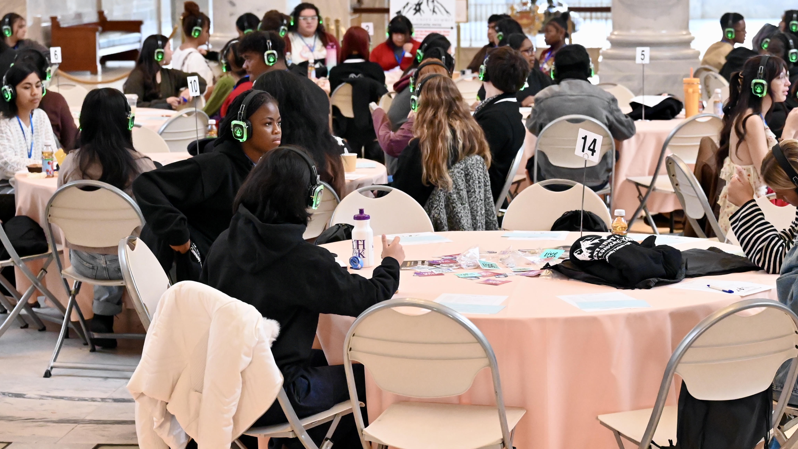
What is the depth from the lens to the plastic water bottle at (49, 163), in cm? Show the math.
Edge pixels: (47, 150), (48, 177)
True span parallel to the image plane ≈ 13.4 cm
Span in pixels = √((48 - 47)² + (177 - 150)²) = 27 px
Focal length ≈ 1290 px
Distance = focal length · true span / span in pixels = 1290 · 13.4 / 27 = 640.2 cm
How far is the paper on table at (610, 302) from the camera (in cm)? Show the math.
Edge pixels: (558, 297), (650, 306)
True span parallel to the image plane ≈ 27.6 cm
Span in pixels = √((650 - 558)² + (306 - 297)²) = 92 px
Distance = focal length · true span / span in pixels = 1290 · 27.6 / 92 = 387.0 cm
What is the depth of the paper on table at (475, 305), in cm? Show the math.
Edge pixels: (435, 301), (503, 304)
True span parallel to the image plane ≈ 20.8 cm
Span in pixels = √((503 - 435)² + (304 - 301)²) = 68 px
Distance = focal length · true span / span in pixels = 1290 · 20.8 / 68 = 394.6 cm
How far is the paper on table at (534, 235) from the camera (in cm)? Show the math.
Edge pixels: (502, 234), (567, 235)
True span parallel to the image plane ≈ 25.1 cm
Span in pixels = √((567 - 502)² + (235 - 234)²) = 65 px
Distance = focal length · true span / span in pixels = 1290 · 25.1 / 65 = 498.1 cm
